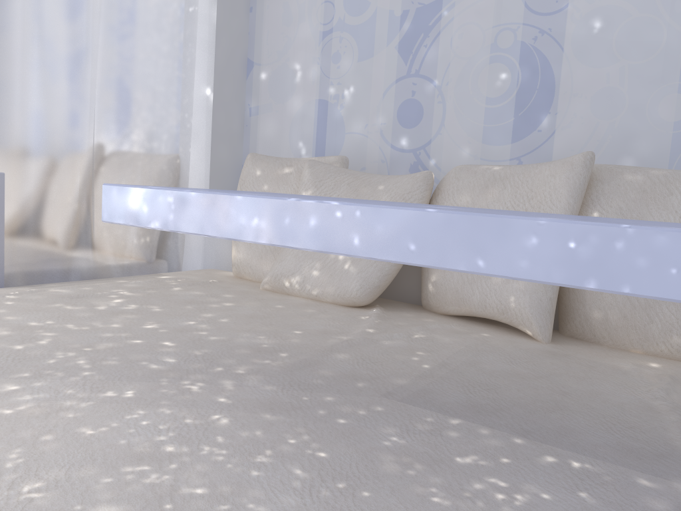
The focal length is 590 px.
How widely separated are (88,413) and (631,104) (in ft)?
5.66

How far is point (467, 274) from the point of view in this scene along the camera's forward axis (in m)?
1.74

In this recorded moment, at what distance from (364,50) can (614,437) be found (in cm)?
180

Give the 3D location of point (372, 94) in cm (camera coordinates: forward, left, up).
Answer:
(232, -13, 63)

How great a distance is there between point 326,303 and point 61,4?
1373 mm

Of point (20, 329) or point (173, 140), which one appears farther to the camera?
point (173, 140)

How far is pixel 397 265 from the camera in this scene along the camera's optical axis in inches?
71.8

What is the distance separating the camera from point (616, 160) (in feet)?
6.06

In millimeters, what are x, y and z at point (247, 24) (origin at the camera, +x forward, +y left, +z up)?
(2648, 420, 1038)

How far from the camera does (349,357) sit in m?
1.29

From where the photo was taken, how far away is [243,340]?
1.36m

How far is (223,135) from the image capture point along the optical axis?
261cm

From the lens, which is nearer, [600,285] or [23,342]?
[600,285]

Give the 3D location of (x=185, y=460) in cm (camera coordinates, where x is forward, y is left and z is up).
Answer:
(74, 19, -26)

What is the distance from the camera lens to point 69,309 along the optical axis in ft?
5.15

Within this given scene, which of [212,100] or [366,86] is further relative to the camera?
[212,100]

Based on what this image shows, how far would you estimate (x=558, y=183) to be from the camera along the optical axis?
1.61 metres

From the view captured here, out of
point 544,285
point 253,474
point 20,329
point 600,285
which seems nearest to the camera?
point 600,285

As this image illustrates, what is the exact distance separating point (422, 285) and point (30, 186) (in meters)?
1.37

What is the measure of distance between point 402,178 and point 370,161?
421 millimetres

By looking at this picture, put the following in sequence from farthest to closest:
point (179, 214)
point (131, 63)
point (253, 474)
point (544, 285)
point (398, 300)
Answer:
point (131, 63)
point (398, 300)
point (544, 285)
point (179, 214)
point (253, 474)

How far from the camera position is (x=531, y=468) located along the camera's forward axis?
2.68 ft

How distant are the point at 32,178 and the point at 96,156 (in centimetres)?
26
